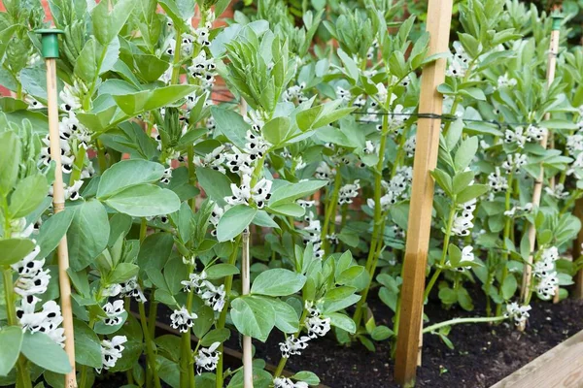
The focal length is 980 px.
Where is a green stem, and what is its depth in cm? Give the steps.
Position in the image: (376, 220)
Endpoints: (357, 329), (390, 92)
Apparent span = √((390 − 357)² + (329 − 92)²) = 239 px
Real span ≈ 59.1 cm
Depth = focal length × real span ÷ apparent span = 980 × 59.1 ÷ 239 = 242.3 cm
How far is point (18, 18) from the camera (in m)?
1.809
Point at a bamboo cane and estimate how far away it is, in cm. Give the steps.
Position in the image: (541, 175)
Endpoints: (521, 329), (556, 15)
Apparent span = √((556 − 521)² + (329 − 15)²) = 316 px
Real span ≈ 85.4 cm
Depth = focal length × real span ÷ apparent span = 980 × 85.4 ÷ 316 = 264.8 cm
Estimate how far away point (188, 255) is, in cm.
183.3
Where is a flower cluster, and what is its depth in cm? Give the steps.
Position in the image: (547, 273)
Endpoints: (544, 298), (551, 246)
Apparent span = √((551 − 544)² + (298 − 246)²) = 52 px
Real span ≈ 13.4 cm
Depth = focal length × real span ÷ apparent span = 980 × 13.4 ÷ 52 = 252.5 cm
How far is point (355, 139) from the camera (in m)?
2.192
